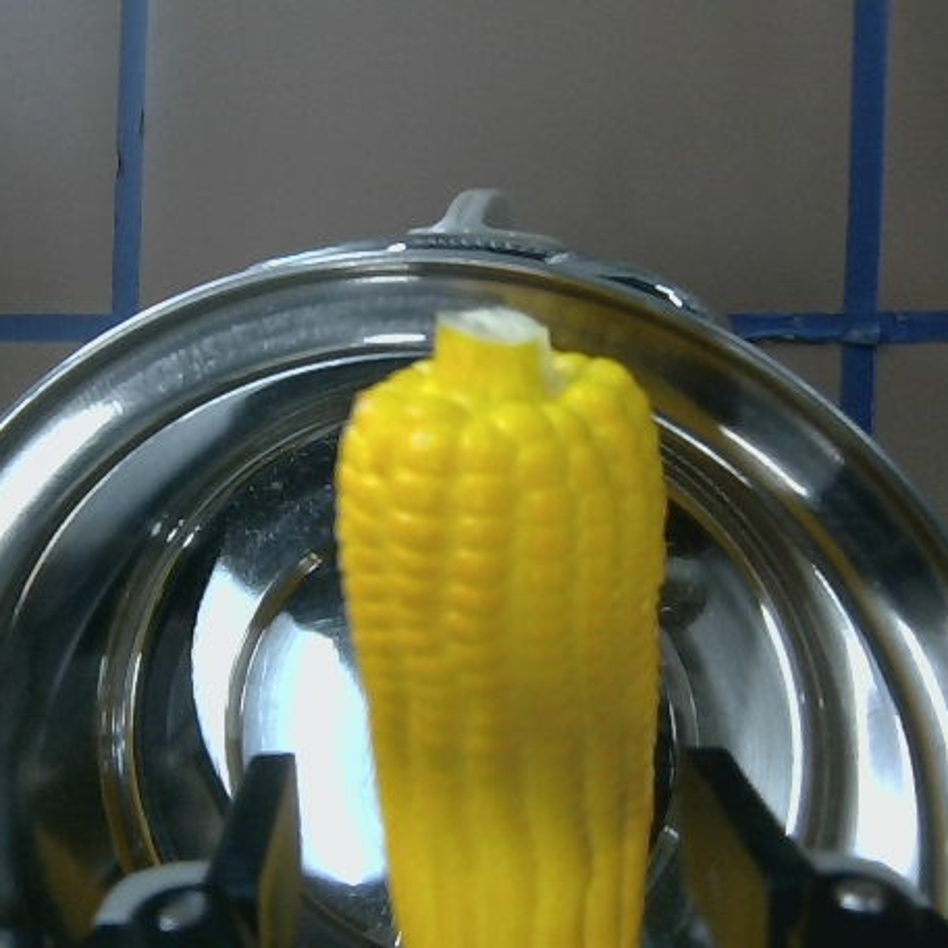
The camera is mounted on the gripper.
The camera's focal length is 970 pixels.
> how far is the pot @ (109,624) off the gripper centerline, left or right?
[A] left 0.092 m
[B] right 0.092 m
[A] left 0.092 m
> Is the corn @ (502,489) less than 0.04 m from where the fingers end?
[A] Yes
[B] No
[B] No
> Where does the pot lie vertically with respect to the gripper's line of approach, according to the wrist camera (meters)?
up 0.004 m
> How far ahead of your fingertips is the pot, counting only the way the gripper faces?
[A] 0.088 m
[B] 0.181 m
[A] 0.088 m
